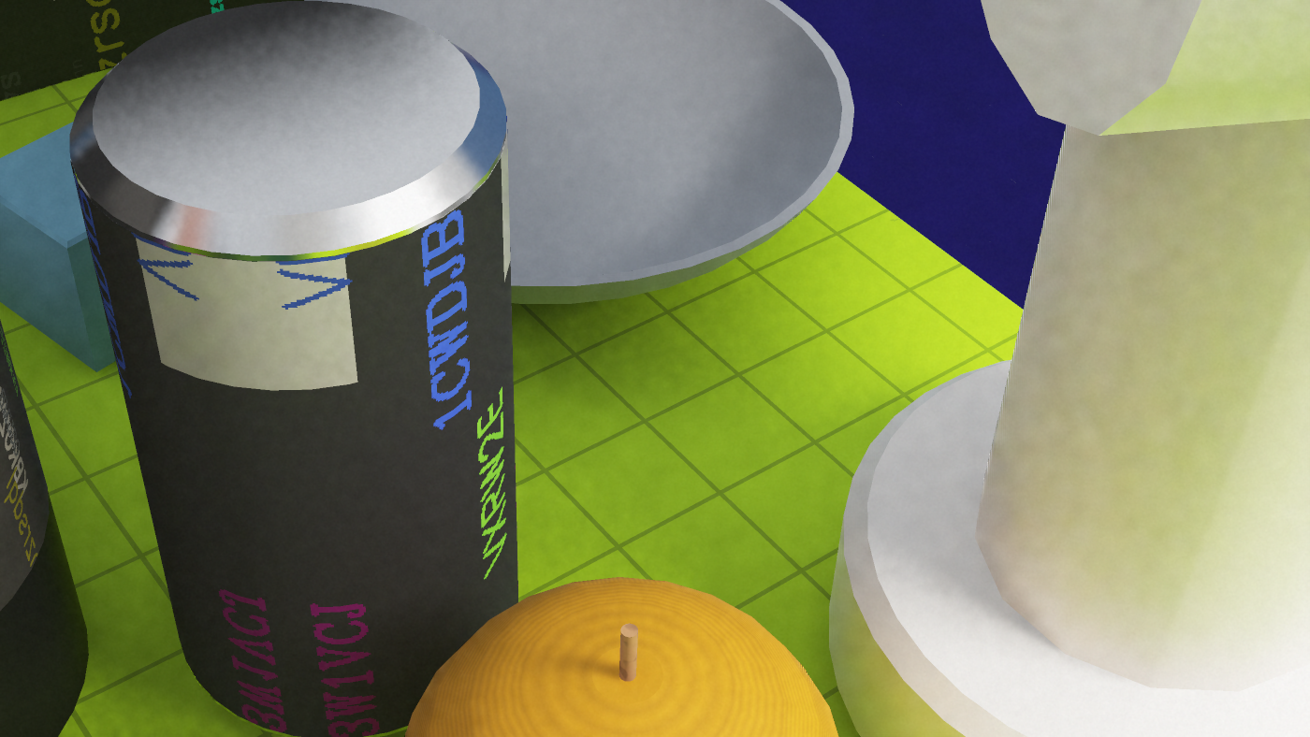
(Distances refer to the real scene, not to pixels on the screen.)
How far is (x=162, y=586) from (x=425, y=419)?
0.105 meters

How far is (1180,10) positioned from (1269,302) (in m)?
0.063

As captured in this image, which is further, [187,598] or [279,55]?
[187,598]

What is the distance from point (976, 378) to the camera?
35.7 centimetres

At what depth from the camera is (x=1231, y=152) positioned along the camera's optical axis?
0.233 m

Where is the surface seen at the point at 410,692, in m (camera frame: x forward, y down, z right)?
(0.319, 0.059, -0.044)

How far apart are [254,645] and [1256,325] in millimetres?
174

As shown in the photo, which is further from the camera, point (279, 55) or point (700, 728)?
point (279, 55)

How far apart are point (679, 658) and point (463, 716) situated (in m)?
0.033

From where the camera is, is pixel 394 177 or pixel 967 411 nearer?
pixel 394 177

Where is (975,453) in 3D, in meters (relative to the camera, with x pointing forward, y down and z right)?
(0.341, 0.016, 0.062)

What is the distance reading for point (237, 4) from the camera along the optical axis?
0.503 metres

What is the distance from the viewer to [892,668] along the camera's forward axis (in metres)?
0.308

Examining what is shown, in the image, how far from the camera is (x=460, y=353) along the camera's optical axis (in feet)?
0.908

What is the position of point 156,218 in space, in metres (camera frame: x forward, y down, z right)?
(0.249, -0.021, -0.070)

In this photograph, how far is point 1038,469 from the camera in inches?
11.47

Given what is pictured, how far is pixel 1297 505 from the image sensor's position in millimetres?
270

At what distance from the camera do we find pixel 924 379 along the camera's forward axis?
40.9 centimetres

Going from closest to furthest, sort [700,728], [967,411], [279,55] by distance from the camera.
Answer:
[700,728] → [279,55] → [967,411]

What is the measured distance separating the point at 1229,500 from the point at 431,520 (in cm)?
12.7

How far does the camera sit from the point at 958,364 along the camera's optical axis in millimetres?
413

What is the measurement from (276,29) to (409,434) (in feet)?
0.225

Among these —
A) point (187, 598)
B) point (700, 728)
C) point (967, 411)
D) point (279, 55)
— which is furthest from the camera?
point (967, 411)
